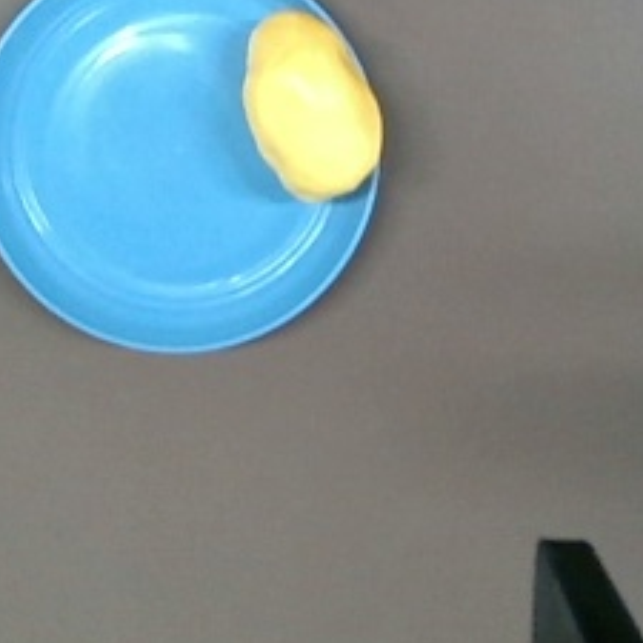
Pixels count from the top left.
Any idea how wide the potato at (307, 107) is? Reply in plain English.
A gripper closing on the potato at (307, 107) needs an opening of about 5.7 cm.
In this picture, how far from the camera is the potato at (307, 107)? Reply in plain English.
The range from the camera to the potato at (307, 107) is 50.1 cm.
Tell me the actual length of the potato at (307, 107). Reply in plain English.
The longest measurement of the potato at (307, 107) is around 8.9 cm.
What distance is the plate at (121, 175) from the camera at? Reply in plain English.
The plate at (121, 175) has a depth from the camera of 55.8 cm.
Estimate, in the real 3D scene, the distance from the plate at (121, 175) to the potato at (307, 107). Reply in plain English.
The plate at (121, 175) and the potato at (307, 107) sit about 11.3 cm from each other.
